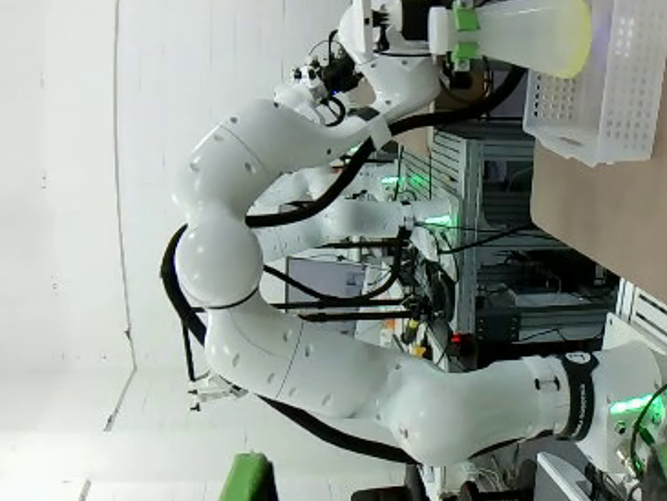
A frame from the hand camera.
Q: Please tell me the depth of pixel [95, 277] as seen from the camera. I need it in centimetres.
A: 491.0 cm.
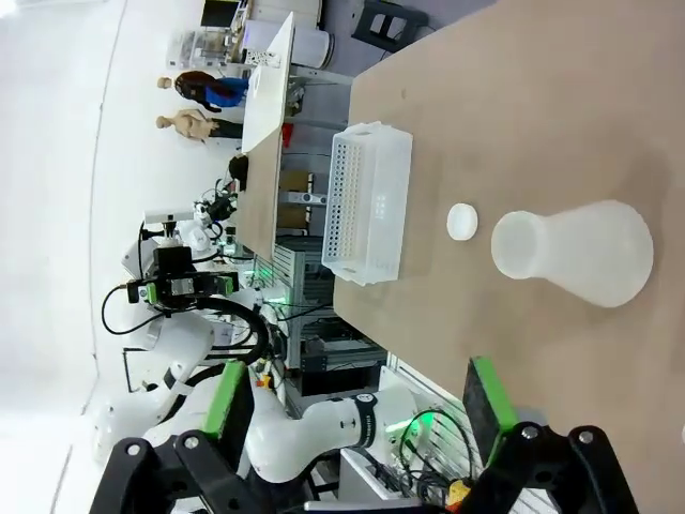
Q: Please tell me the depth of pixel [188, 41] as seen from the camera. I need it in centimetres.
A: 375.3 cm.
